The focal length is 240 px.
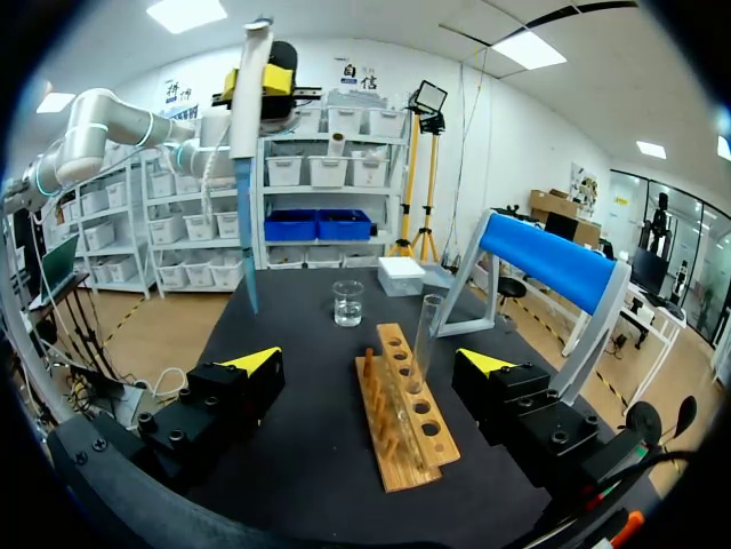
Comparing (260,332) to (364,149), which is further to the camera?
(364,149)

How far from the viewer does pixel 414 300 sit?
630mm

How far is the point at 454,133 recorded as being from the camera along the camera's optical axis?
225.9cm

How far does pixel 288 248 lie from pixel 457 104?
2.399m

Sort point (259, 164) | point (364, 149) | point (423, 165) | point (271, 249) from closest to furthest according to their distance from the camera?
point (259, 164) → point (364, 149) → point (271, 249) → point (423, 165)

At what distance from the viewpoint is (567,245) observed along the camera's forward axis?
9.40 inches

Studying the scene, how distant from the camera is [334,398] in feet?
1.076

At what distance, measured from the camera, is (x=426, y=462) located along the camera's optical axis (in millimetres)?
166

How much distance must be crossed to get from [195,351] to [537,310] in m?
3.044

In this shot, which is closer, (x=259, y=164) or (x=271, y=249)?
(x=259, y=164)

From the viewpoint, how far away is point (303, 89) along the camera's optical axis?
21.8cm

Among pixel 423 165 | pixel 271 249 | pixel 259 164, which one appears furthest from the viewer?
pixel 423 165

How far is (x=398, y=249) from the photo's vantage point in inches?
82.49

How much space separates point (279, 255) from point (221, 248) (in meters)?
0.604

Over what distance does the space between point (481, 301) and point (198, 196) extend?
204.1 centimetres

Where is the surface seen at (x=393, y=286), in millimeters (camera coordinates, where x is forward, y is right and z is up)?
(631, 60, -48)

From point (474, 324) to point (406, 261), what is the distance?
28.4 centimetres

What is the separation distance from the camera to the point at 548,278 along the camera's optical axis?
261 millimetres

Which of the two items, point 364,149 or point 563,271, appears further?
point 364,149

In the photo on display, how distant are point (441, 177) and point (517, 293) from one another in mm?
1478

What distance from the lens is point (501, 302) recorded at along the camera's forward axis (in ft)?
5.606

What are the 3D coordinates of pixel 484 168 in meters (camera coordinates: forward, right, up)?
(2.500, 1.376, 1.196)

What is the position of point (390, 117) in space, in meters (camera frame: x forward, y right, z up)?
(1.626, 0.152, 1.182)
